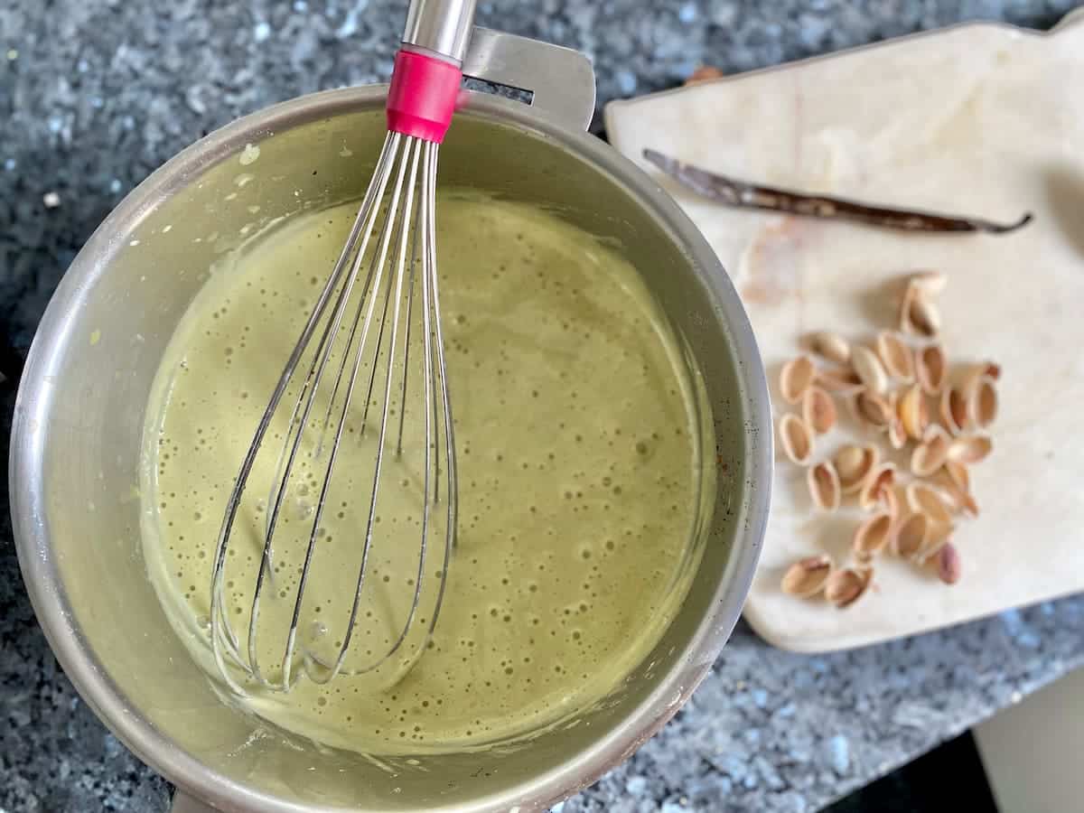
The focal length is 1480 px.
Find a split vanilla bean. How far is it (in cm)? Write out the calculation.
Location: (819, 201)
Edges: (644, 156), (1024, 224)
Apparent size = sqrt((1024 - 644)**2 + (224 - 156)**2) = 386 px
Real size ~ 13.2 cm
Depth = focal length * real size / apparent size = 1480 * 13.2 / 386 = 50.6 cm
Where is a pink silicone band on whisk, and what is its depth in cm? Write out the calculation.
Location: (422, 96)
Edges: (419, 137), (424, 54)
Apparent size = sqrt((424 - 419)**2 + (137 - 54)**2) = 83 px
Real size ~ 2.2 cm
Depth = focal length * real size / apparent size = 1480 * 2.2 / 83 = 39.2 cm
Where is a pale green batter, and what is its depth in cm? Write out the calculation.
Location: (520, 481)
Edges: (143, 490), (703, 477)
Apparent size = sqrt((703 - 143)**2 + (490 - 477)**2) = 560 px
Real size ~ 18.0 cm
Depth = focal length * real size / apparent size = 1480 * 18.0 / 560 = 47.6 cm
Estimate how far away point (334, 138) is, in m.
0.44
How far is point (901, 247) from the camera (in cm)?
51.0
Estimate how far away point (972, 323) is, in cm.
51.0
